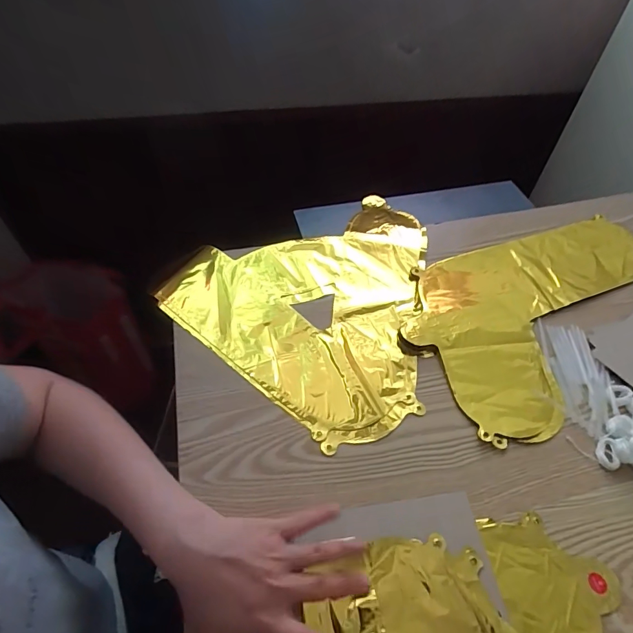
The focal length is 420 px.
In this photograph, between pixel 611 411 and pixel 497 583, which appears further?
pixel 611 411

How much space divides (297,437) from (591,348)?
1.214 ft

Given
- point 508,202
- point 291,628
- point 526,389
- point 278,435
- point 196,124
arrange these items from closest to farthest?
point 291,628 → point 278,435 → point 526,389 → point 508,202 → point 196,124

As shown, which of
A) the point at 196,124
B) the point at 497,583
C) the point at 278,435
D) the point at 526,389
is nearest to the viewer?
the point at 497,583

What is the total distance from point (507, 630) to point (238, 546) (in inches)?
8.83

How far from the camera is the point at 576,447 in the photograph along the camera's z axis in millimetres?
434

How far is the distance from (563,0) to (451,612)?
46.24 inches

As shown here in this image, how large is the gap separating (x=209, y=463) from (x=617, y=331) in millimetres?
513

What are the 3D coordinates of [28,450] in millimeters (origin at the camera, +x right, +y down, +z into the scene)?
(-249, 116, 363)

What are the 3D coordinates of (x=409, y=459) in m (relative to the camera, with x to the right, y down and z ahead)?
(0.093, 0.143, 0.420)

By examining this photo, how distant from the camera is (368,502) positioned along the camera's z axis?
393 millimetres

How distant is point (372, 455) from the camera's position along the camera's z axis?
16.58 inches

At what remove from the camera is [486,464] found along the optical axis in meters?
0.420

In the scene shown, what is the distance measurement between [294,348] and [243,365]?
0.062m

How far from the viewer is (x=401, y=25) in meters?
0.912

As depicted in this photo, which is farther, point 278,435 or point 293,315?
point 293,315

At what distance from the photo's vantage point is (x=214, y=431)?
42.8cm

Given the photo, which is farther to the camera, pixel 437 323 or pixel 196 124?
pixel 196 124

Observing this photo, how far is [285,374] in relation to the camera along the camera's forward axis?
47.4 centimetres

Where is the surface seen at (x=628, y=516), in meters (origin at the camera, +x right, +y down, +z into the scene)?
(0.293, 0.188, 0.395)

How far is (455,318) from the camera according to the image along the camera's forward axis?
525mm

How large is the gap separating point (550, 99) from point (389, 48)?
38.9 centimetres

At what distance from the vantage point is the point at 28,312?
103.9 centimetres
